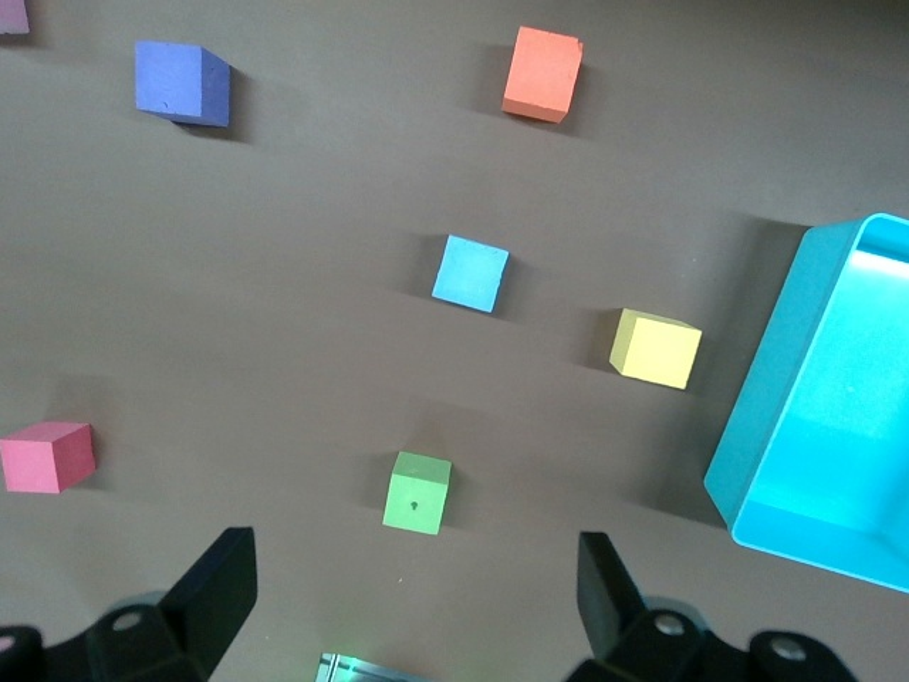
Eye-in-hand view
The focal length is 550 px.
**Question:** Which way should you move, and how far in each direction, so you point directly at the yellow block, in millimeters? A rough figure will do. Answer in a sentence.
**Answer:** Jog 204 mm right and 12 mm up.

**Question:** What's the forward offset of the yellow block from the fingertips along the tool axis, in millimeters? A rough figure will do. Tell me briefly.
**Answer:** Approx. 367 mm.

